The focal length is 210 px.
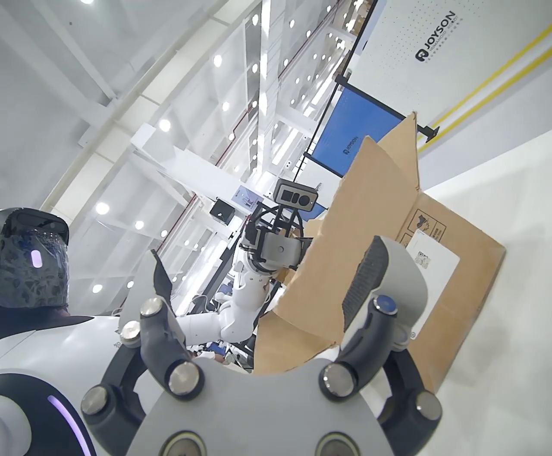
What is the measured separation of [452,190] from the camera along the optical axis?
47.4cm

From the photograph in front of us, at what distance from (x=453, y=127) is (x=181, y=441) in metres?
2.620

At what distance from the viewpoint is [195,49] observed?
4198 mm

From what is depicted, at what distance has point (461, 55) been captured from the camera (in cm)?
148.4

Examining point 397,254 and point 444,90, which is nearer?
point 397,254

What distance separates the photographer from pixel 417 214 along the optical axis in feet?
0.923

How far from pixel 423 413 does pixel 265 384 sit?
0.050 m

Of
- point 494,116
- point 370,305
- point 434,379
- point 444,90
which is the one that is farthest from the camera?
point 444,90

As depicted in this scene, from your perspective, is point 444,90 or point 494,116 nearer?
point 494,116

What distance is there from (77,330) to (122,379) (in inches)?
17.62

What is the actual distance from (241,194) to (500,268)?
13.348 feet

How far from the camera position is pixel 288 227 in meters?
0.375

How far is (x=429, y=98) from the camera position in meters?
1.922

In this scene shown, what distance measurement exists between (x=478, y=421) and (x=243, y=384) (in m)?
0.329

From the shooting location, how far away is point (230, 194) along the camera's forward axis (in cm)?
421.0

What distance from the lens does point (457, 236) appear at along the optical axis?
281 millimetres

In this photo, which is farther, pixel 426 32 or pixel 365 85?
pixel 365 85

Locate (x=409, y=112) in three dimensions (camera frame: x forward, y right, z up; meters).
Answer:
(2.141, 1.437, 1.189)

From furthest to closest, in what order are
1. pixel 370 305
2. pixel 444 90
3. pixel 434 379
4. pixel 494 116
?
pixel 444 90 → pixel 494 116 → pixel 434 379 → pixel 370 305

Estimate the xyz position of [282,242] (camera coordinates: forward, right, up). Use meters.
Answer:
(0.302, 0.012, -0.026)

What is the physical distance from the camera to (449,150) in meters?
1.697

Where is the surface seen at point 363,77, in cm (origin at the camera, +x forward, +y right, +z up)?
(205.5, 91.6, 150.1)

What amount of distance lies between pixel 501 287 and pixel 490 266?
0.102 ft
